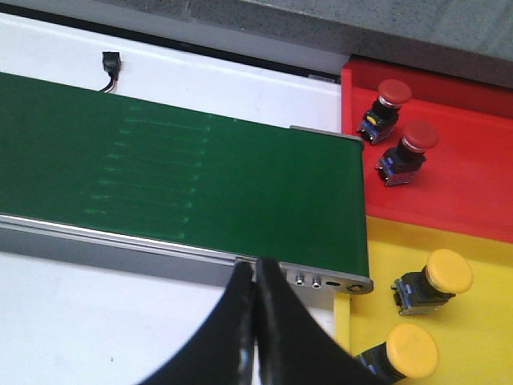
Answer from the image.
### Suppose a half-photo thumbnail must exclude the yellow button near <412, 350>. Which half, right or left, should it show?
left

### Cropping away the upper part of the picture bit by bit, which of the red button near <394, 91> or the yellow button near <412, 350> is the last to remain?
the yellow button

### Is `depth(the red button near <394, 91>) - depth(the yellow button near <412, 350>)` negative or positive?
positive

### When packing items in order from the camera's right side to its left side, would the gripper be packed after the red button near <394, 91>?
yes

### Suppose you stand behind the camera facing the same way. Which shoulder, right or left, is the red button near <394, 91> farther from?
left

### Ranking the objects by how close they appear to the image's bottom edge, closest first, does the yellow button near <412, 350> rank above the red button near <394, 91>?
yes

